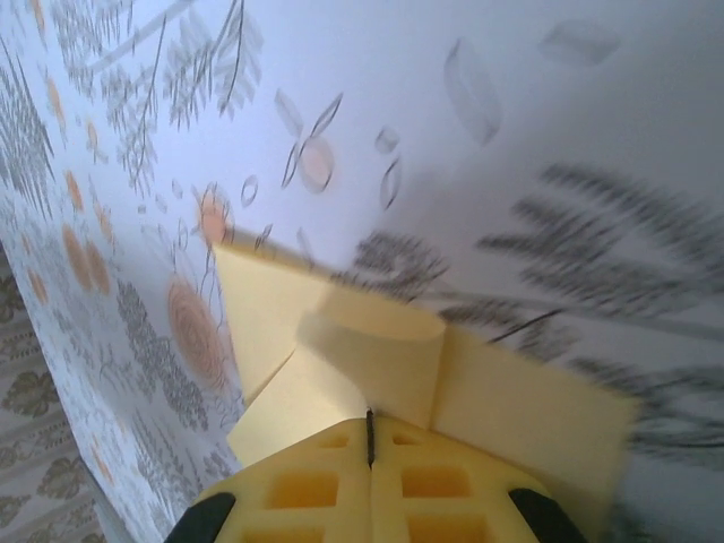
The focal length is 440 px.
[request] I want to know how far pixel (x=57, y=170) is from the camera. Use metres.
[reply] 0.224
[request] So how far away from us is pixel (x=413, y=455) in this picture? Use metres.
[reply] 0.073
[request] Need to know if pixel (x=419, y=261) is further from the camera than pixel (x=68, y=179).
[reply] No.
[request] Report the point-to-point distance between pixel (x=32, y=140) and pixel (x=419, y=261). Use metres.
[reply] 0.270
[request] Compute the depth of pixel (x=299, y=445) in camera coordinates. Use metres.
[reply] 0.078
[request] Pixel (x=397, y=377) — depth? Use metres.
[reply] 0.082
[request] What is the distance between the camera and pixel (x=32, y=140)? Use metres.
[reply] 0.244
